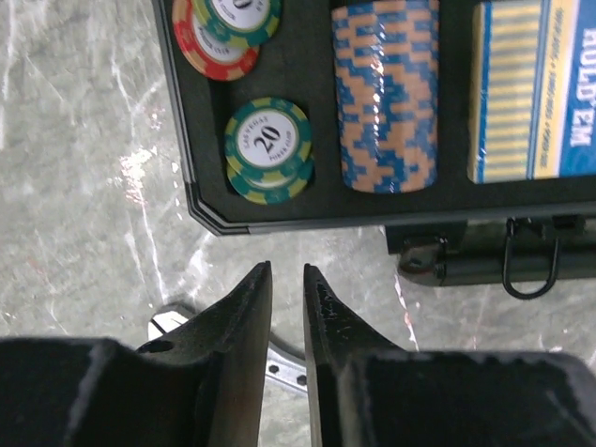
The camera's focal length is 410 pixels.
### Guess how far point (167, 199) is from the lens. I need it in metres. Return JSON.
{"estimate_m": 0.238}

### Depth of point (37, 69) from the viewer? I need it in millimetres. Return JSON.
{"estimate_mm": 217}

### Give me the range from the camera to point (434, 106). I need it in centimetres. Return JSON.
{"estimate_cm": 15.2}

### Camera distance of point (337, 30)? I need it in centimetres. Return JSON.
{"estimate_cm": 14.8}

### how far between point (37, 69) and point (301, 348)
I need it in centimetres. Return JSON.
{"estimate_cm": 22.4}

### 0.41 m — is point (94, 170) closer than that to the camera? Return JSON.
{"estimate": true}

